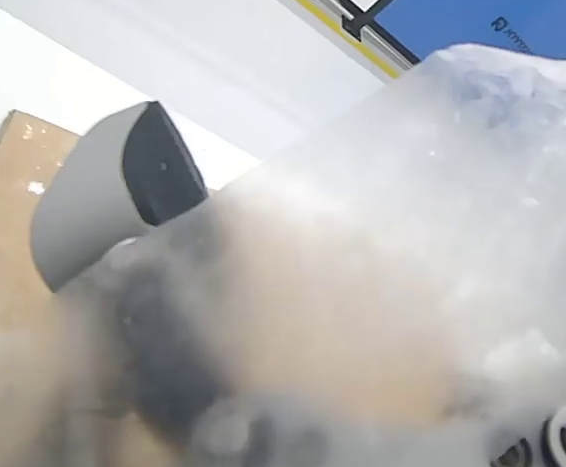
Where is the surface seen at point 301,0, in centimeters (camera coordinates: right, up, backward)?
(5.8, 113.9, -225.3)

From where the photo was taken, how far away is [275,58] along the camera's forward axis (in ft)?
6.137

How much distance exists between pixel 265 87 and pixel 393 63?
1.210m

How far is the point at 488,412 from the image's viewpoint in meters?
0.064

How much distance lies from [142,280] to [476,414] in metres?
0.055

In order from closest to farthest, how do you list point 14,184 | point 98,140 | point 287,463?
point 287,463 < point 98,140 < point 14,184

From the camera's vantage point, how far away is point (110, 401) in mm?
77

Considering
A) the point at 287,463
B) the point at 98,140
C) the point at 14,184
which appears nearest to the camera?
the point at 287,463

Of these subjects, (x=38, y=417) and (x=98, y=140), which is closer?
(x=38, y=417)

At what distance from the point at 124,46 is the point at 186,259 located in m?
1.480

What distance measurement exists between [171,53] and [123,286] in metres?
1.562

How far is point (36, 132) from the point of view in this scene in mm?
235

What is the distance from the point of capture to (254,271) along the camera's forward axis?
8.2cm

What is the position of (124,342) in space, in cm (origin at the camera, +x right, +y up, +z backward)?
(-2.2, -1.5, -8.1)

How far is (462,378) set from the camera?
0.219 ft

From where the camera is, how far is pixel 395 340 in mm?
71

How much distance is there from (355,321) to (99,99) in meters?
0.465

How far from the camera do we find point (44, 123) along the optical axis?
0.796 ft

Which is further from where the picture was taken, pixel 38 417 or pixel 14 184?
pixel 14 184

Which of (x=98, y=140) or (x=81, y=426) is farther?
(x=98, y=140)

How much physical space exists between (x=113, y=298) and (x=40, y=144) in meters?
0.174

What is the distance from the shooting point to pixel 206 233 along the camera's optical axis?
0.292 feet

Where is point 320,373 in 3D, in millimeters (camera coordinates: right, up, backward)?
(5, -19, -71)
